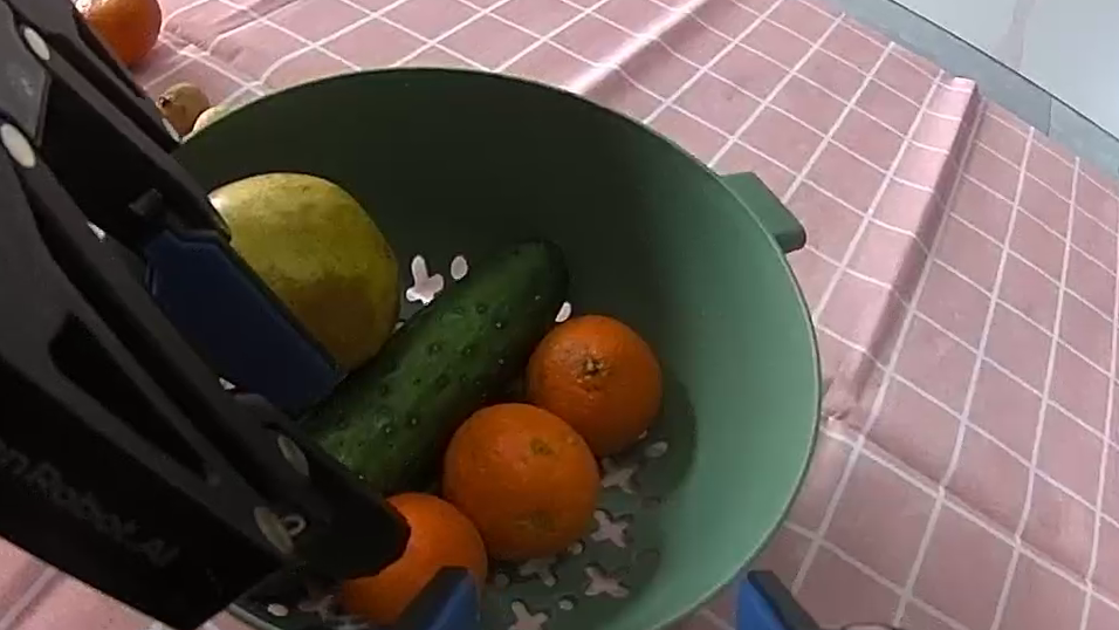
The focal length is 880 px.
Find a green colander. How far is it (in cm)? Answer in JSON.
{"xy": [462, 164], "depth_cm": 28.6}
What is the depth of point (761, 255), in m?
0.255
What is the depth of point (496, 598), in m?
0.251
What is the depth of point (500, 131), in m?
0.280
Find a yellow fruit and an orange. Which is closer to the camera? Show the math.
Yellow fruit: pixel (307, 238), depth: about 21.4 cm
Orange: pixel (521, 477), depth: about 23.5 cm
Comparison: 21.4 < 23.5
Closer: yellow fruit
